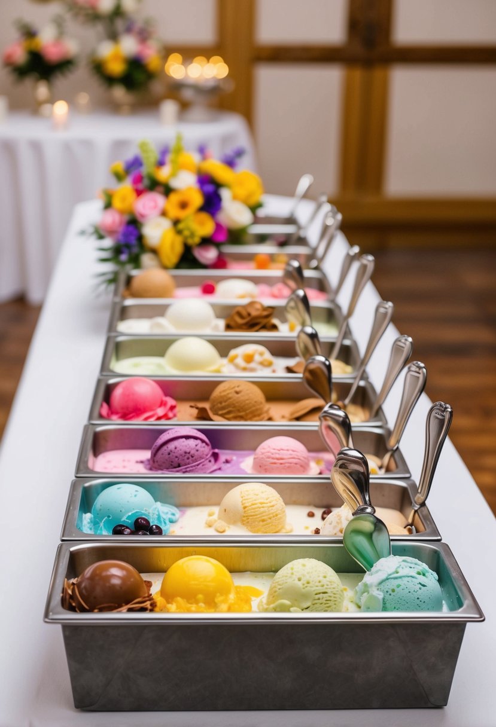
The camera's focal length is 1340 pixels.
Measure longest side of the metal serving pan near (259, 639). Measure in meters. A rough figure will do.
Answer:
0.31 meters
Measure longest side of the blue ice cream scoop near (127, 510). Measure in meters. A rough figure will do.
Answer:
0.08 meters
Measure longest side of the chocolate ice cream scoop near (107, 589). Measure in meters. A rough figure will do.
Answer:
0.07 meters
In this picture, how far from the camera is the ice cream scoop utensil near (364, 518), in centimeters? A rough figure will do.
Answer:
108 centimeters
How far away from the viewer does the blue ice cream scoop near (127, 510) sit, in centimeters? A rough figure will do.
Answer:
119 centimeters
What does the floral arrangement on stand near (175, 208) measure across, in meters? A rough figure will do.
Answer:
0.26 meters
